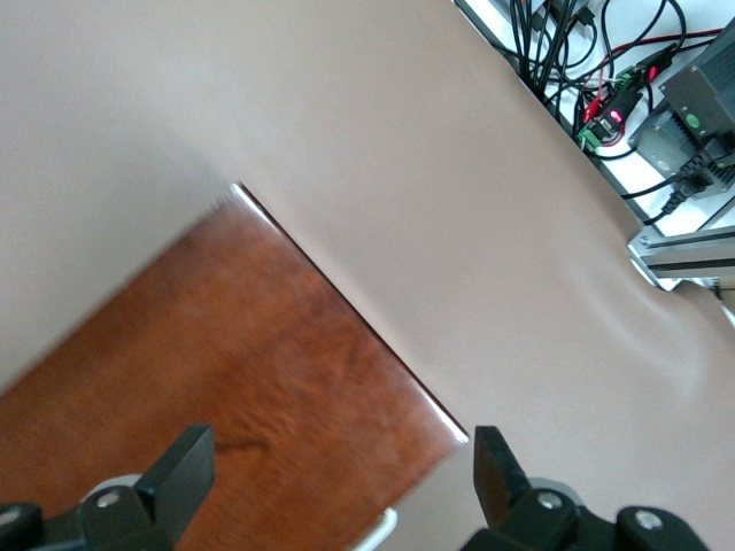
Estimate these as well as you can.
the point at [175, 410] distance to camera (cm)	32.1
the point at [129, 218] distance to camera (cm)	52.7
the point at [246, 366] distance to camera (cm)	32.5
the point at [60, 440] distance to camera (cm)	31.6
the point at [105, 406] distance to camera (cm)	31.9
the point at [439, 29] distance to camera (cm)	56.0
